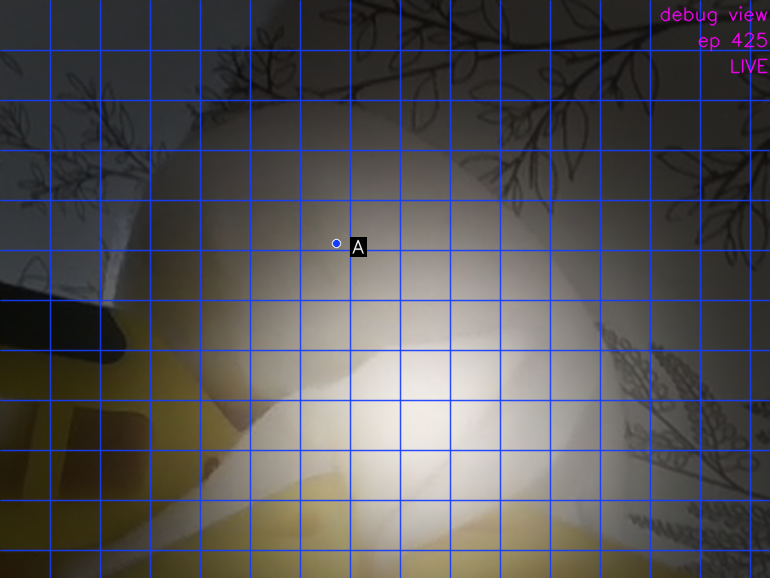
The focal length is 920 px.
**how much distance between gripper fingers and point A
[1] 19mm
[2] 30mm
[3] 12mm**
[2] 30mm

